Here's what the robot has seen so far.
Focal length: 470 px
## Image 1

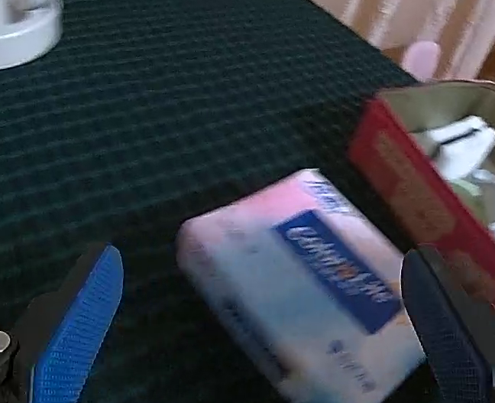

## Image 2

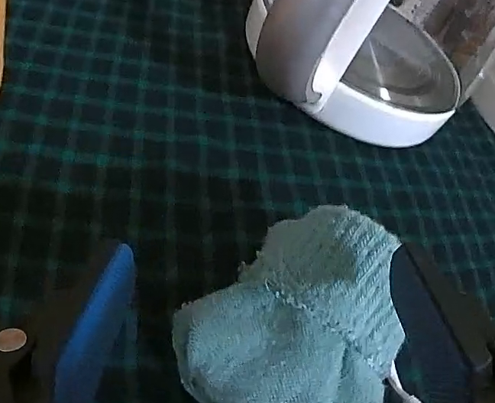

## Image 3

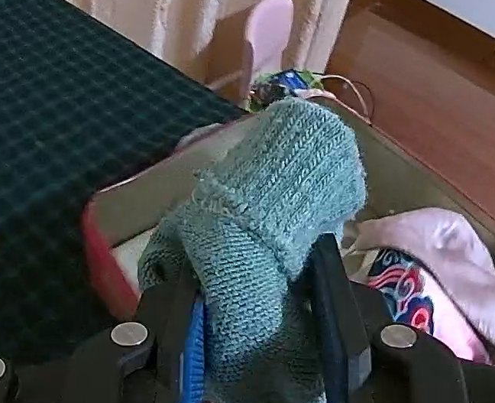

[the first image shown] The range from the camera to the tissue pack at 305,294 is 212mm.
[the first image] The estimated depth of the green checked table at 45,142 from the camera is 300mm.
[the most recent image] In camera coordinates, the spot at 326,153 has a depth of 109mm.
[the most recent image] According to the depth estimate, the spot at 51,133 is 301mm from the camera.
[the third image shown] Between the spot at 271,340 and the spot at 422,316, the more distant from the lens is the spot at 422,316.
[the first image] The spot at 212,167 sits 324mm from the camera.
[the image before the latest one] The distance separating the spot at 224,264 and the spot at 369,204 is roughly 88mm.
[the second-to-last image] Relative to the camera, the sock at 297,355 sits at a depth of 133mm.
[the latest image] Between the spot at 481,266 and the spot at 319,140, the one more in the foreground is the spot at 319,140.
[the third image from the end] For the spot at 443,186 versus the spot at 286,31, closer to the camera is the spot at 443,186.
